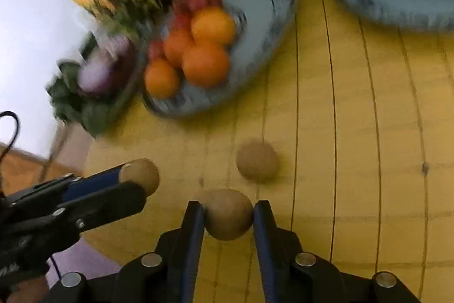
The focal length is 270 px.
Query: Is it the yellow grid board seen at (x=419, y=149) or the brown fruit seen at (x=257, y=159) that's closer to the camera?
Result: yellow grid board
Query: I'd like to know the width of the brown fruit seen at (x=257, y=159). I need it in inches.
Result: 1.0
